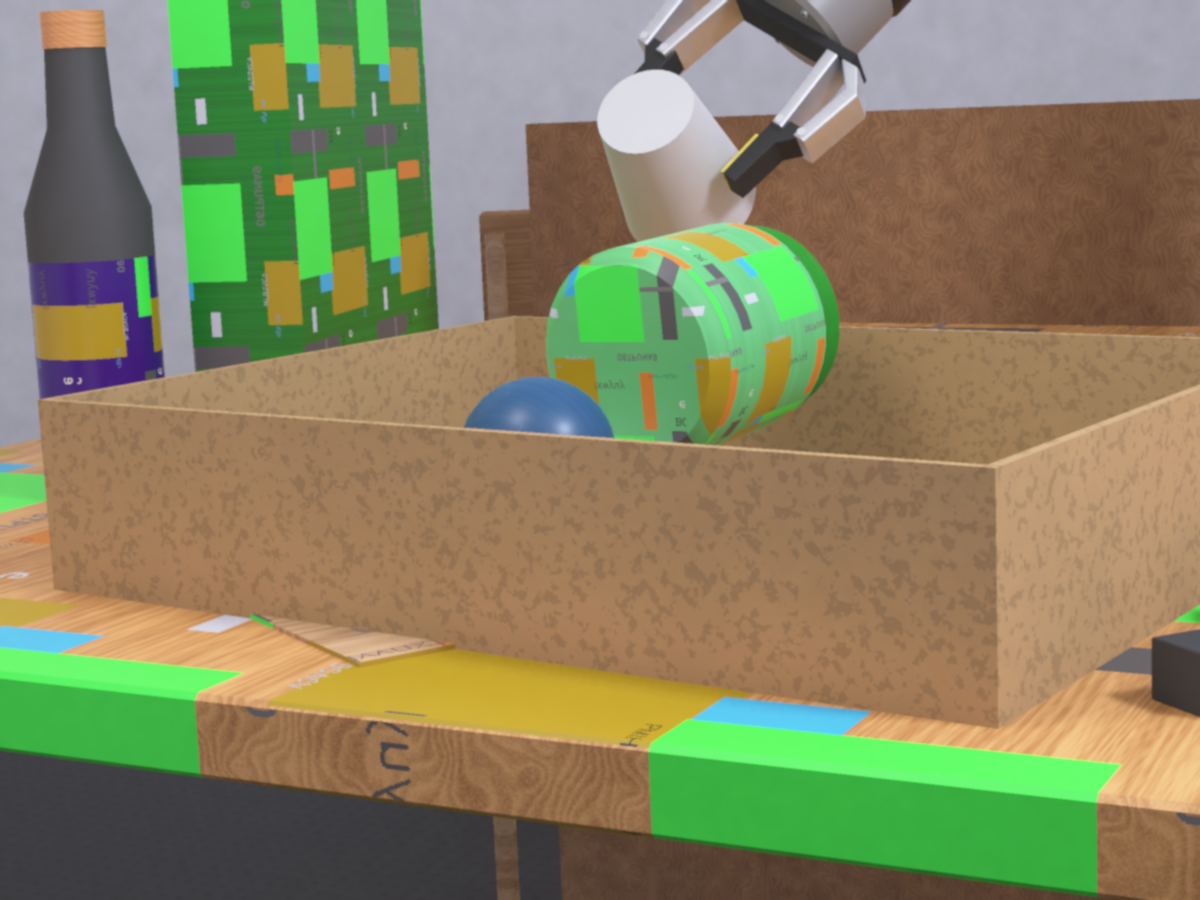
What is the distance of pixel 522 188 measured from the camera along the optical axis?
415.6 cm

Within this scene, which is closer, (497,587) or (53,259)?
(497,587)

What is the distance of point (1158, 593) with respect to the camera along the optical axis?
0.698 meters

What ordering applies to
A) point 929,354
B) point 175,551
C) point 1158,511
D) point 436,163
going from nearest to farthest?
1. point 1158,511
2. point 175,551
3. point 929,354
4. point 436,163

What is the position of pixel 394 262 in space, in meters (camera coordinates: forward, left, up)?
(1.156, 0.112, 0.102)

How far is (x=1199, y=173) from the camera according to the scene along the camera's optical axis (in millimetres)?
1509

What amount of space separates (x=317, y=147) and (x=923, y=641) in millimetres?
536

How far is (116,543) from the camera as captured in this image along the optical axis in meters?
0.806

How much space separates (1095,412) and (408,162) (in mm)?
452

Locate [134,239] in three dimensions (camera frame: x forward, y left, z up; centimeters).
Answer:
(100.4, 22.0, 9.9)

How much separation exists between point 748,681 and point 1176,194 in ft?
3.208

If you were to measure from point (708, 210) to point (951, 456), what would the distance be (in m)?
0.227

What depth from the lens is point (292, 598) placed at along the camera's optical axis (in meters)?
0.756

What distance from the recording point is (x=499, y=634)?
2.306 feet

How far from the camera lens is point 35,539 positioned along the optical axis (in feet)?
3.060

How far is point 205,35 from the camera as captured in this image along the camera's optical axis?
1.016 metres

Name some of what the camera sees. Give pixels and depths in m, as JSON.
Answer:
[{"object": "jar", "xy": [696, 333], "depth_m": 0.808}]

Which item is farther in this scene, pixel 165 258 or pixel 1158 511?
pixel 165 258
